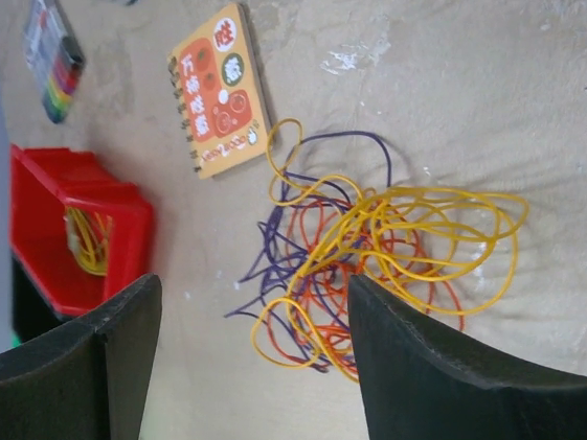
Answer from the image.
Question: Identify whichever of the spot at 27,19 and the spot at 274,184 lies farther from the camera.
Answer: The spot at 27,19.

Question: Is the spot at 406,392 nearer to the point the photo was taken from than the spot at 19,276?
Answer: Yes.

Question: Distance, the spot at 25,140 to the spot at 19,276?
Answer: 22.9 centimeters.

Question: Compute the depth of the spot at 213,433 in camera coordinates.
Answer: 40.5 centimeters.

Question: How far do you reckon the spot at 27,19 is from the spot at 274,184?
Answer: 43.3 centimeters.

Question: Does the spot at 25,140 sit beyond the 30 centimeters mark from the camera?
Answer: Yes.

